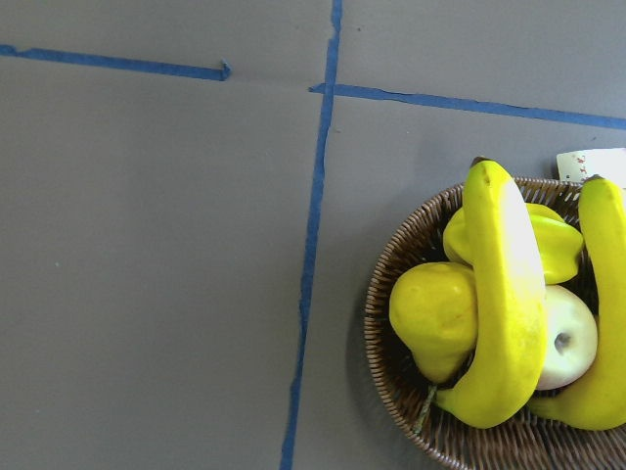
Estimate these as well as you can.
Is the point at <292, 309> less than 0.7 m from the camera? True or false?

True.

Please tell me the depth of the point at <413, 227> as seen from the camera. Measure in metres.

0.351

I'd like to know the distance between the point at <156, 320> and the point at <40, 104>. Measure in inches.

8.2

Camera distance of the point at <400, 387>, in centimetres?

34.6

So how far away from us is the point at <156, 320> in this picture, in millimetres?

372

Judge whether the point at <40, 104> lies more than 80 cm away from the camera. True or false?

False.

